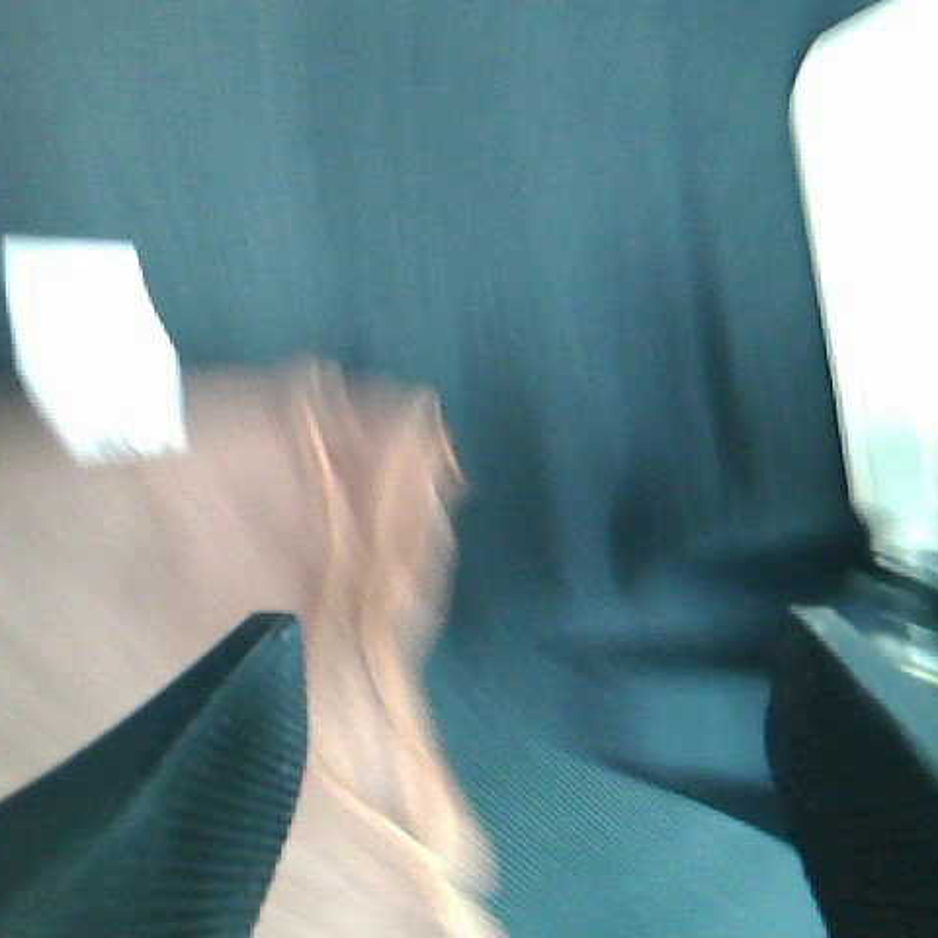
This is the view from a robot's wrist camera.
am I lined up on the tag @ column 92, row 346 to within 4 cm No
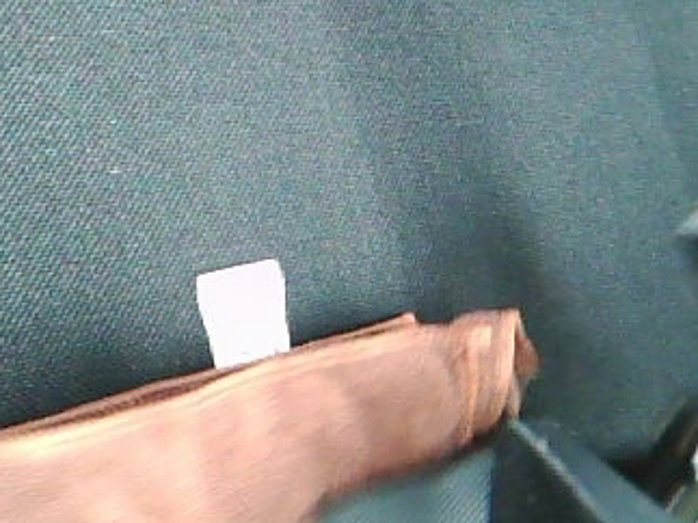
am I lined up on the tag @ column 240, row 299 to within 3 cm No
